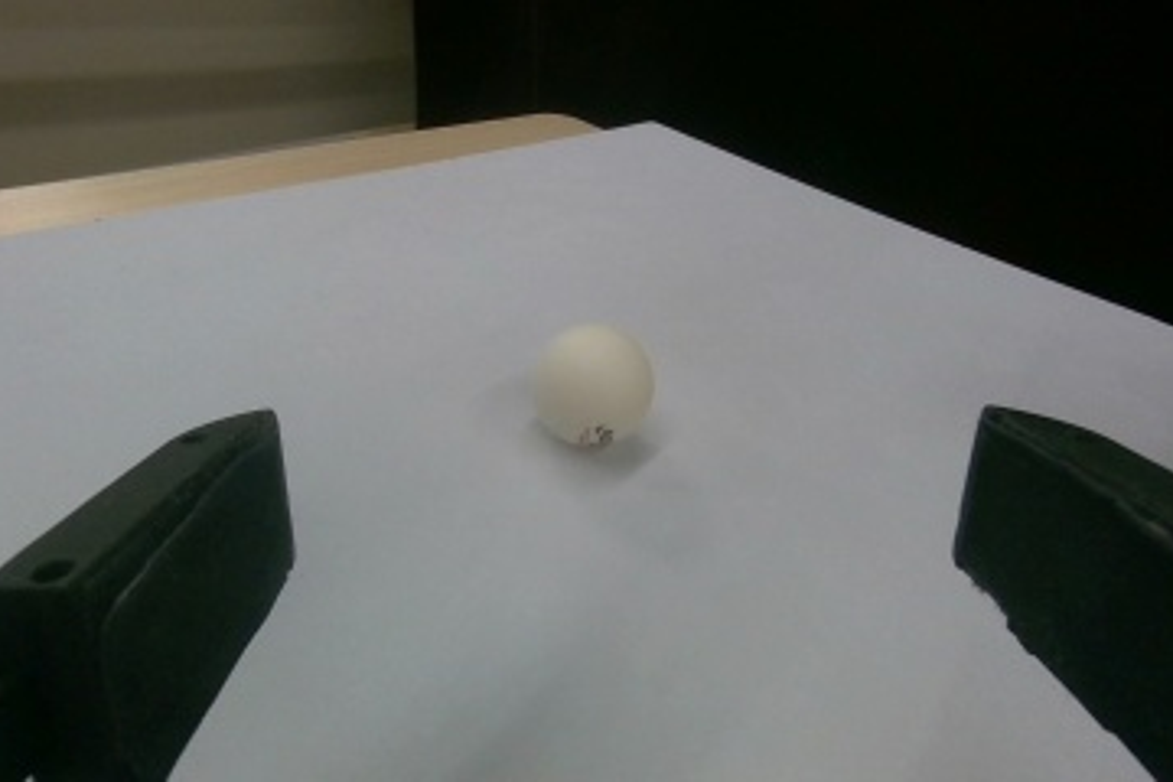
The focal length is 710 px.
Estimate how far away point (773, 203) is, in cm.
45.3
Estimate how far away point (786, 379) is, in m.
0.290
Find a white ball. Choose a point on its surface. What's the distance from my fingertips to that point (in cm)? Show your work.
Where the fingertips would meet: pixel (611, 438), depth ≈ 11.4 cm
White ball: pixel (594, 382), depth ≈ 21.6 cm
Forward = object depth − fingertip depth = 21.6 − 11.4 = 10.2 cm
Right of the fingertips ≈ 0.4 cm
Down from the fingertips ≈ -1.0 cm
Straight-line distance = √(forward² + right² + down²) = √(10.2² + 0.4² + (-1.0)²) = 10.3 cm
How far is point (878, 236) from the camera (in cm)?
43.4
